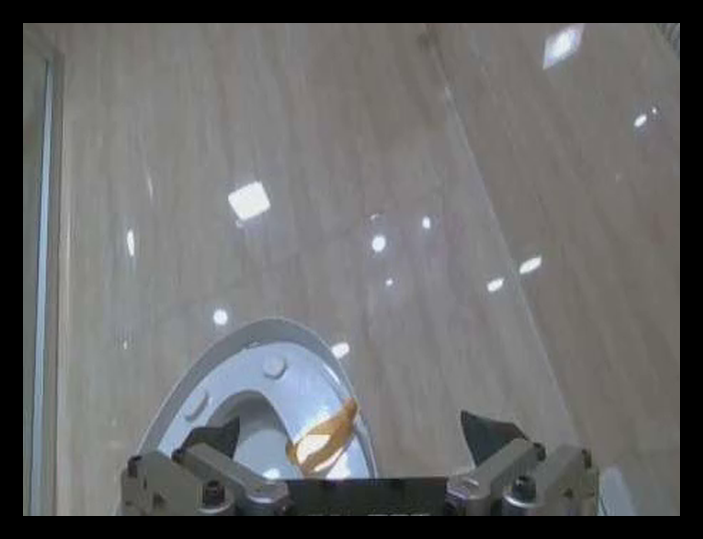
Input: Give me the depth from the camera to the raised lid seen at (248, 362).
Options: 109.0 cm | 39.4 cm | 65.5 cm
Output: 65.5 cm
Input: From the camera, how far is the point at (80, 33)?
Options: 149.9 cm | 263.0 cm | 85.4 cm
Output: 149.9 cm
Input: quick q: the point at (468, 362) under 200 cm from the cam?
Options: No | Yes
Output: Yes
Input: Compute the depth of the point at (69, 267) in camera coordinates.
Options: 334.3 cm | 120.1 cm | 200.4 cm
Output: 120.1 cm
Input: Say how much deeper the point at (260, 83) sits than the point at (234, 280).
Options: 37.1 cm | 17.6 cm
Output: 17.6 cm
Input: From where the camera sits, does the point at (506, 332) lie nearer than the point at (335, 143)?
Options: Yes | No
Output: Yes
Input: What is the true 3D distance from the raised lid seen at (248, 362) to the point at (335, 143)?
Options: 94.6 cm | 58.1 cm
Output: 58.1 cm
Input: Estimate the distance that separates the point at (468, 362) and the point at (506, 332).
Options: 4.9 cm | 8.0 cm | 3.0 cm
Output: 8.0 cm
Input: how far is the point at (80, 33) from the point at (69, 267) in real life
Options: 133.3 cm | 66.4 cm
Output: 66.4 cm
